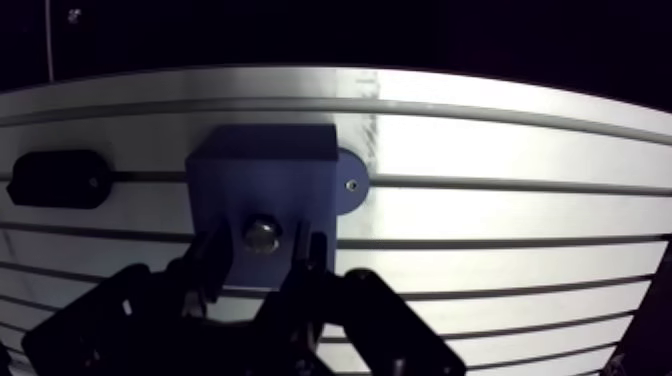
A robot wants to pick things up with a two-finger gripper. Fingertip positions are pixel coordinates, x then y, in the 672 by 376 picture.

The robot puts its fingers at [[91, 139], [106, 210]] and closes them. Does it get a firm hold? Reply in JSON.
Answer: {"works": false, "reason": "slips"}

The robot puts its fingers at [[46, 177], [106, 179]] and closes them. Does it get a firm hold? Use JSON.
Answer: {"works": false, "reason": "too_narrow"}

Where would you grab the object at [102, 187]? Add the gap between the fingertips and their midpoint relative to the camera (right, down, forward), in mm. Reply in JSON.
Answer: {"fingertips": [[51, 138], [67, 215]], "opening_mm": 66, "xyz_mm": [-216, -16, 246]}

